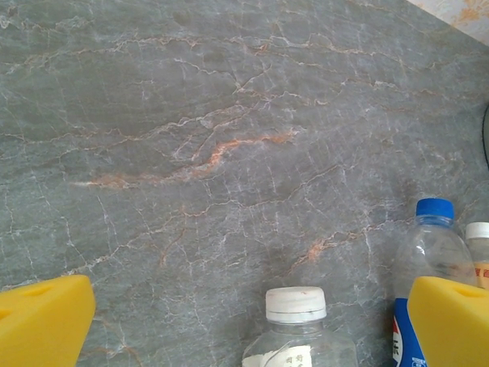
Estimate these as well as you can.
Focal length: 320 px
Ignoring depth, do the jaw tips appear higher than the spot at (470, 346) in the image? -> Yes.
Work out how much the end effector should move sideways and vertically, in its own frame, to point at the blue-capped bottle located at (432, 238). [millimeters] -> Shift 155mm to the right and 95mm down.
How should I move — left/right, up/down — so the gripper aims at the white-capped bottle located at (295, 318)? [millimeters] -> It needs 28mm to the right and 96mm down.
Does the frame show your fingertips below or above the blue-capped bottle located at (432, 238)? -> The fingertips appear below the blue-capped bottle located at (432, 238) in the frame.
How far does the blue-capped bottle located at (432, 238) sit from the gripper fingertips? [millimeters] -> Distance is 236mm.
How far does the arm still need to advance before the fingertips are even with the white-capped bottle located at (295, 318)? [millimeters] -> Something like 70mm.
